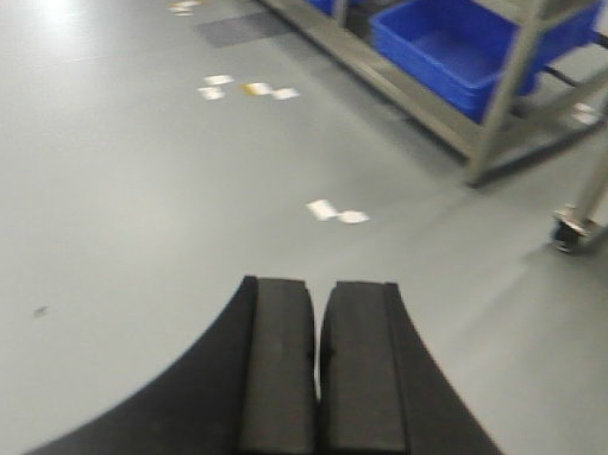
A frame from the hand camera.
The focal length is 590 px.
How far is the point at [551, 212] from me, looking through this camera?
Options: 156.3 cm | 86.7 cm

156.3 cm

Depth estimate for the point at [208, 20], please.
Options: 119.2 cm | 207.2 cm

207.2 cm

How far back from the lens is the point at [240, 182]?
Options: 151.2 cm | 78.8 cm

151.2 cm

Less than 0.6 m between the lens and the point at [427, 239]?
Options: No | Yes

No

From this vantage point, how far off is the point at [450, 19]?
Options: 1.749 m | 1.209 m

1.749 m

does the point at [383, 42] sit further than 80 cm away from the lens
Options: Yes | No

Yes

